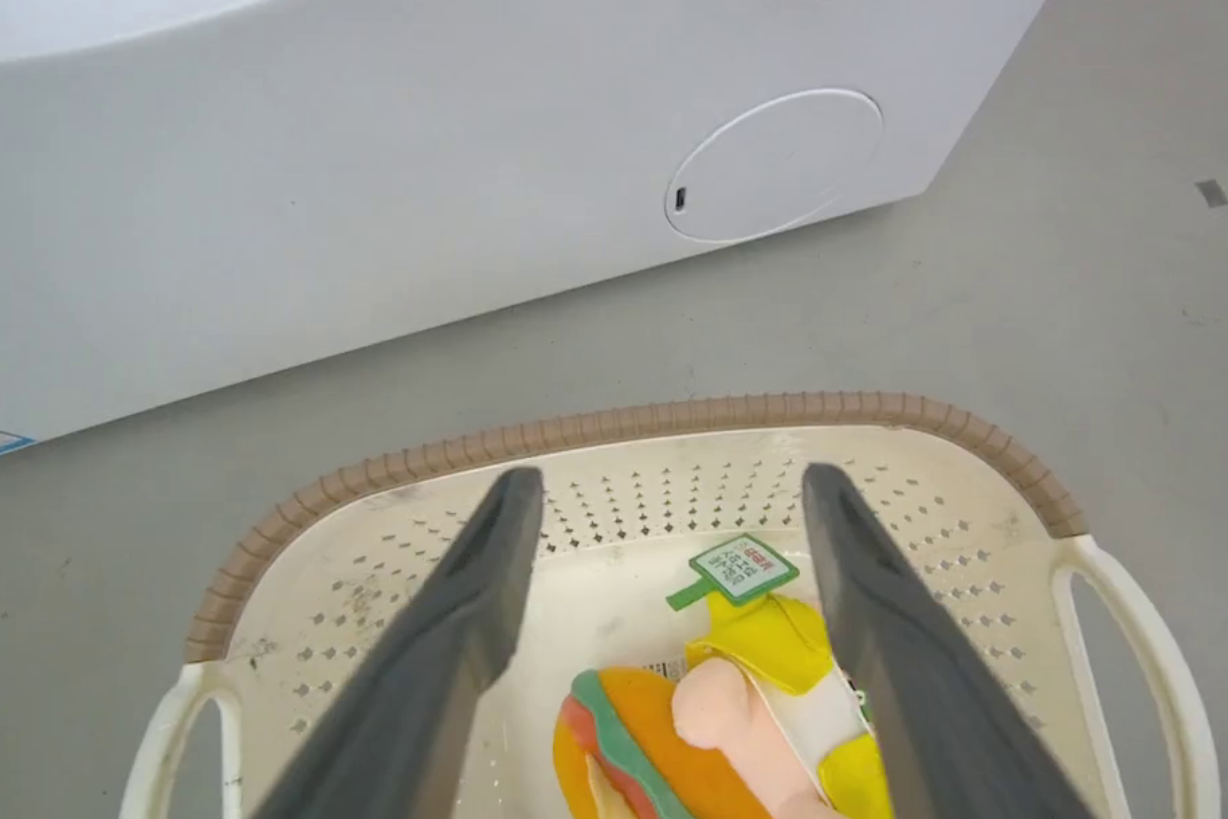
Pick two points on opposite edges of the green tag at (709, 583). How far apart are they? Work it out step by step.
True size ≈ 5.9 cm
Edges: (668, 602), (778, 553)
Size in pixels = √((778 − 668)² + (602 − 553)²) = 120 px
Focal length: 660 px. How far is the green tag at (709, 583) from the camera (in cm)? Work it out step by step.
Depth = focal length × true size ÷ size in pixels = 660 × 5.9 ÷ 120 = 32.5 cm
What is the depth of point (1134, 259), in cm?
42.2
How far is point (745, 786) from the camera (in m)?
0.261
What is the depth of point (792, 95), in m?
0.274
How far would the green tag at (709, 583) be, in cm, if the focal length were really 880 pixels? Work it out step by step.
Depth = focal length × true size ÷ size in pixels = 880 × 5.9 ÷ 120 = 43.3 cm
